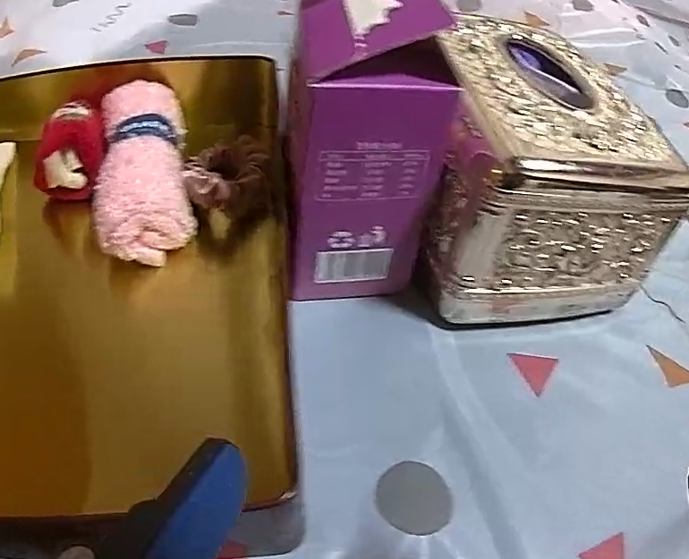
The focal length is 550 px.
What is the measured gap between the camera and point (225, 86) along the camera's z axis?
344 mm

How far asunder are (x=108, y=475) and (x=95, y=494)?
0.010m

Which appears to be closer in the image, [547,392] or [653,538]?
[653,538]

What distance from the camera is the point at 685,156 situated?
436 millimetres

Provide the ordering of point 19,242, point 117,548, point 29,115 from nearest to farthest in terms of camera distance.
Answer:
point 117,548 → point 19,242 → point 29,115

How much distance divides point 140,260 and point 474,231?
162mm

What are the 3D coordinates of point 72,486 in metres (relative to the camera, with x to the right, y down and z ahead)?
(-0.116, 0.082, 0.196)

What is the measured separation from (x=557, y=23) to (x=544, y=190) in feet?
1.541

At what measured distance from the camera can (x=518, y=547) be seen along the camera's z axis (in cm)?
19.4

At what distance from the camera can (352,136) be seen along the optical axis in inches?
8.15

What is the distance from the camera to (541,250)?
0.233 meters

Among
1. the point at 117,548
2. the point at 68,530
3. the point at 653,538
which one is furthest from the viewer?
the point at 653,538

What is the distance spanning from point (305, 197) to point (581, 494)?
17.4 centimetres

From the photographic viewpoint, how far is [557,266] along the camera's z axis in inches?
9.58

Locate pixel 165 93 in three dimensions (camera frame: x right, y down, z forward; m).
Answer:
(-0.116, -0.113, 0.319)

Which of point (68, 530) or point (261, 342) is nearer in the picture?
point (68, 530)

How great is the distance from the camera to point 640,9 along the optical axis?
0.784 meters

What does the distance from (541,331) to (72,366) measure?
236 mm

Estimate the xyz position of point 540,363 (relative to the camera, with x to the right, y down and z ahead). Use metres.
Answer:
(0.097, 0.042, 0.260)

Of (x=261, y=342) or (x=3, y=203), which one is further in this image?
(x=3, y=203)

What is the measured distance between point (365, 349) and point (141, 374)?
105 mm

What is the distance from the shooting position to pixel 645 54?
54.2 centimetres

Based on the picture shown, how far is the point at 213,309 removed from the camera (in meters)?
0.263
